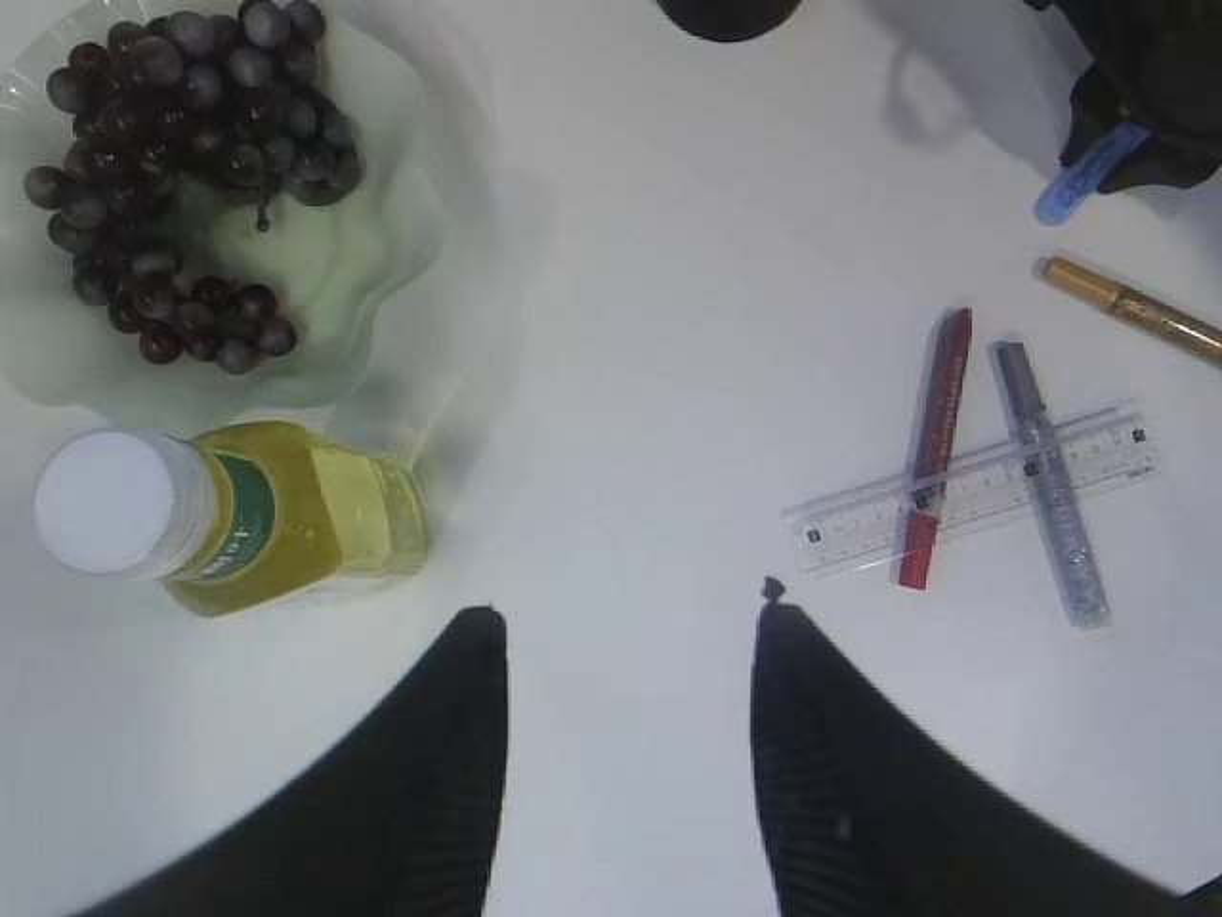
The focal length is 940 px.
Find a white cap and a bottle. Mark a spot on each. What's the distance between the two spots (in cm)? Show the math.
White cap: at (125, 497), depth: about 24.5 cm
Bottle: at (249, 514), depth: about 28.4 cm
Gap in the image plane: about 1.9 cm
Depth gap = 28.4 - 24.5 = 3.9 cm
Total distance = sqrt(gap in the image plane^2 + depth gap^2) = sqrt(1.9^2 + 3.9^2) = 4.3 cm
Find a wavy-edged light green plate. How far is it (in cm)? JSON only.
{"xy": [340, 258], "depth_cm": 46.7}
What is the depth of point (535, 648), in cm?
43.6
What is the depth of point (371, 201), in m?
0.467
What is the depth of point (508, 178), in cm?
47.2
